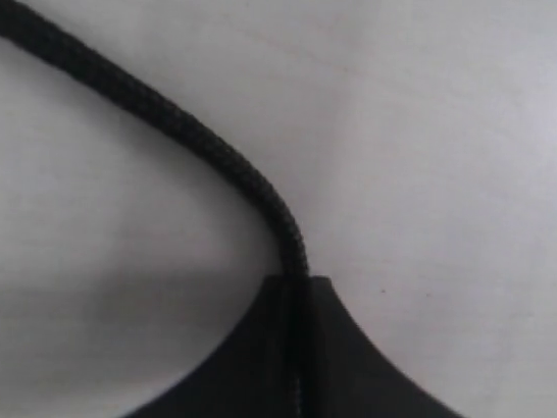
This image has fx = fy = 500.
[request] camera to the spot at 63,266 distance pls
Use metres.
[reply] 0.095
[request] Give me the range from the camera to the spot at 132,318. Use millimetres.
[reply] 104
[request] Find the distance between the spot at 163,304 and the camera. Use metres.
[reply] 0.105
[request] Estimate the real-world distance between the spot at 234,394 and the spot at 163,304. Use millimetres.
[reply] 41
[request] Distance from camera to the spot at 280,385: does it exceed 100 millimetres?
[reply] no
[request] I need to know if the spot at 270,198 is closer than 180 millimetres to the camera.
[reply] yes
